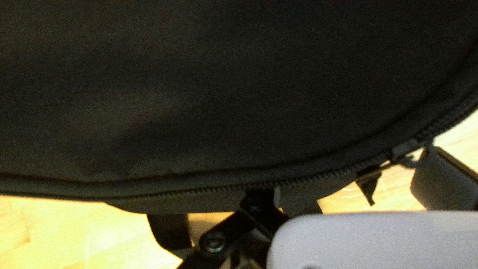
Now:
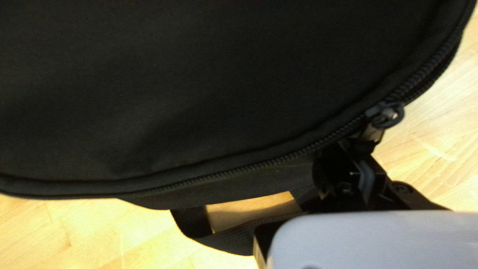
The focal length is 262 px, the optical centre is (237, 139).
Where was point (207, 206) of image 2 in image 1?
[188, 214]
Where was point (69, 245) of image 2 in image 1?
[28, 241]
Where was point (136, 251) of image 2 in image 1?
[103, 255]
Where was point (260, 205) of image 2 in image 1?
hidden
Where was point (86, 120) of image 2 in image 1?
[51, 101]
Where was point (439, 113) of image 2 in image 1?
[449, 141]
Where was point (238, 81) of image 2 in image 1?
[241, 77]
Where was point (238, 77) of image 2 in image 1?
[242, 72]
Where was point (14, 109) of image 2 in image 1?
out of view
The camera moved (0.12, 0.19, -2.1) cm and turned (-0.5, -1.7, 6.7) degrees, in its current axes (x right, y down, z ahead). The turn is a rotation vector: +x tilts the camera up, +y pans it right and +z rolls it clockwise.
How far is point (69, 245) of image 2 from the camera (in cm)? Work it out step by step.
Same point in image 1: (28, 241)
Lens distortion: small
Without the rotation = (28, 241) rotated by (0.5, 1.7, -6.7) degrees = (54, 259)
Disparity in x = 54 - 69 = -15 px
Pixels from centre = 54 - 237 = -183 px
Depth = (focal length * move right - pixels from centre * move ahead) / disparity = (262 * 0.12 - (-183) * (-2.1)) / (-15) = (31.44 - 384.3) / (-15) = -352.86 / (-15) = 23.5 cm
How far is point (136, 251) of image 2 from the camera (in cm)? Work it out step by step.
Same point in image 1: (103, 255)
Lens distortion: small
Without the rotation = (103, 255) rotated by (0.5, 1.7, -6.7) degrees = (127, 265)
Disparity in y = 265 - 251 = 14 px
Pixels from centre = 265 - 139 = 126 px
Depth = (focal length * move down - pixels from centre * move ahead) / disparity = (262 * 0.19 - 126 * (-2.1)) / 14 = (49.78 - (-264.6)) / 14 = 314.38 / 14 = 22.5 cm
